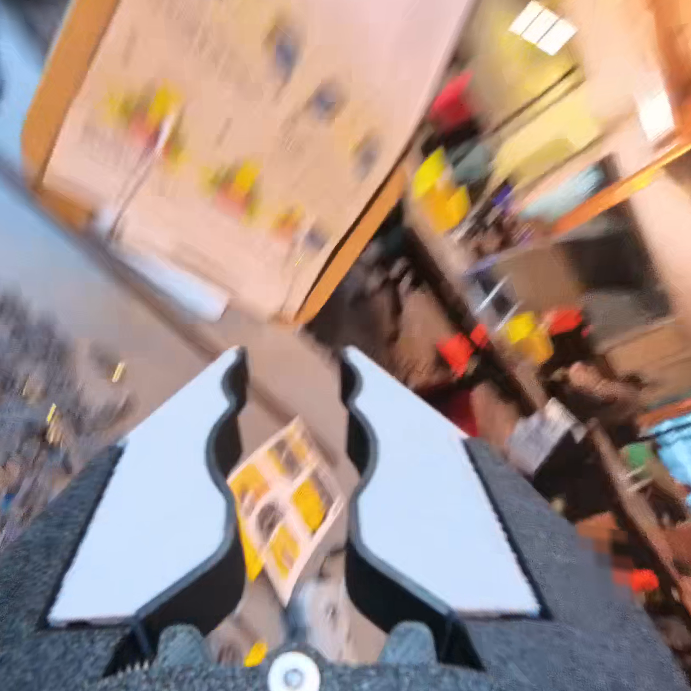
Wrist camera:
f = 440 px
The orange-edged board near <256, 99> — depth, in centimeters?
Approximately 38.7cm
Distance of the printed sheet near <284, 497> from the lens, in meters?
Approximately 0.472m
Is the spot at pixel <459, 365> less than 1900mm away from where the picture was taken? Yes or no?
No
